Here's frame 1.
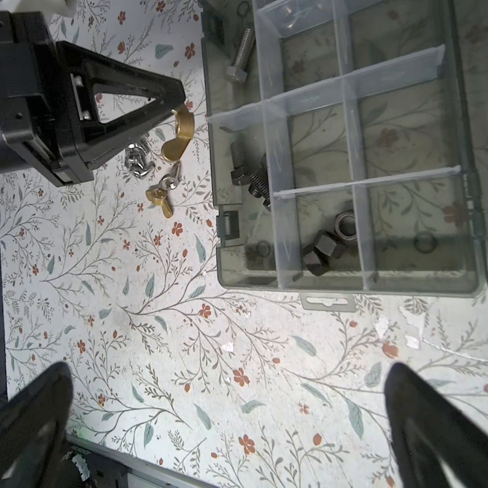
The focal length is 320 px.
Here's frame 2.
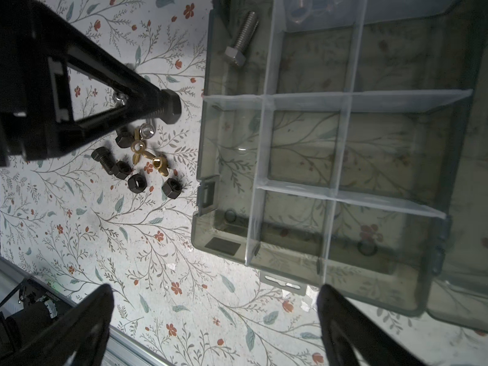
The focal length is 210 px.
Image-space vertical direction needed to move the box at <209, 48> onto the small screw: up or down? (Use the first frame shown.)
down

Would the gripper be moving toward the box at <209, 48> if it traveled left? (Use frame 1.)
yes

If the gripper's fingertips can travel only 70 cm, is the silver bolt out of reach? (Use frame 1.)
no

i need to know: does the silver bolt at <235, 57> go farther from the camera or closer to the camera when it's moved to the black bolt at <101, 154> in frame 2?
farther

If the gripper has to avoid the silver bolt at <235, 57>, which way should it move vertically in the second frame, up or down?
down

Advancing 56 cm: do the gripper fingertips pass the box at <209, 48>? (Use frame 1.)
yes

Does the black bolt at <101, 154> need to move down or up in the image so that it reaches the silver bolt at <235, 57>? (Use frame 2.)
up

